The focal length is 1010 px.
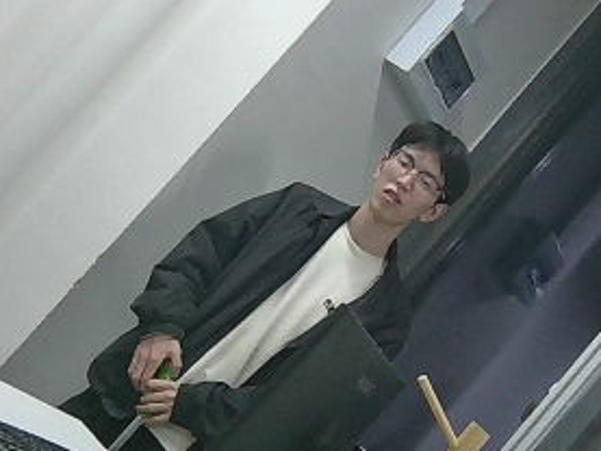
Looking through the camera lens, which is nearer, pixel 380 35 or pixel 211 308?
pixel 211 308

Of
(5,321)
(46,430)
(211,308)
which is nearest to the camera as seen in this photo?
(46,430)

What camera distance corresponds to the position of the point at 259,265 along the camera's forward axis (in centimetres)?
209.7

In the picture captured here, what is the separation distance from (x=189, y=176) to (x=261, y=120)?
246 mm

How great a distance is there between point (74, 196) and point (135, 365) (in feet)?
2.546

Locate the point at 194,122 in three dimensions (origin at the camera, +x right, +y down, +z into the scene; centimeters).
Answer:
(-26.8, -25.8, 262.8)

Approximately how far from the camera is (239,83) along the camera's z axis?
263.2 centimetres

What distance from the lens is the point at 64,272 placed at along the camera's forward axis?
8.452 ft

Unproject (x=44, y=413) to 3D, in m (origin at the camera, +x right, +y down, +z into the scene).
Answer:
(-0.436, 0.320, 1.726)

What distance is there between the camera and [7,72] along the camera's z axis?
2749 mm

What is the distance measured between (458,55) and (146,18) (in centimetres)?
89.7

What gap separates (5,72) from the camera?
2.749 meters

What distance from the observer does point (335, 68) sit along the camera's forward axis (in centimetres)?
278.4

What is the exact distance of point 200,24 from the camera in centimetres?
273.2

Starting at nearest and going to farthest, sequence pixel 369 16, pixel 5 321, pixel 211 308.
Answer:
pixel 211 308
pixel 5 321
pixel 369 16

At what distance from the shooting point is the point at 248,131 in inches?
105.68

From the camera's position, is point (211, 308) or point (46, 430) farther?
point (211, 308)

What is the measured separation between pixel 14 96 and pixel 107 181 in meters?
0.353

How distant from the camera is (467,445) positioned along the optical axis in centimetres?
102.7

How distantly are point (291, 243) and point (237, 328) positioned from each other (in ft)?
0.688

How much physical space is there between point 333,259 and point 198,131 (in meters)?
0.694

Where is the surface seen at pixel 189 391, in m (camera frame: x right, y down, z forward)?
(-0.217, 0.325, 1.970)
